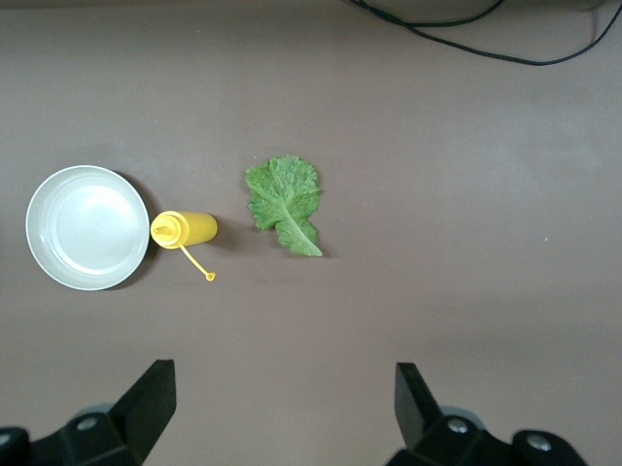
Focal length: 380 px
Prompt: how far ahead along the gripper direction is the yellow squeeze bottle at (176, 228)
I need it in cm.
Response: 26 centimeters

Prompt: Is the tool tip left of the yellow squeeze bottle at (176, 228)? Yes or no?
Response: no

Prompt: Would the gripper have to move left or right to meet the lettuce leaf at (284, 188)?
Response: left

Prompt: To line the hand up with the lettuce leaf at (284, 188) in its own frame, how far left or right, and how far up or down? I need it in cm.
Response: left by 3 centimeters, up by 8 centimeters

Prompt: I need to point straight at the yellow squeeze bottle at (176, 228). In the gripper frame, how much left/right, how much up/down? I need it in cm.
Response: left by 14 centimeters, up by 4 centimeters

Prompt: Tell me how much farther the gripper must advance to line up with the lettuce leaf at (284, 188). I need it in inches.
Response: 17 inches

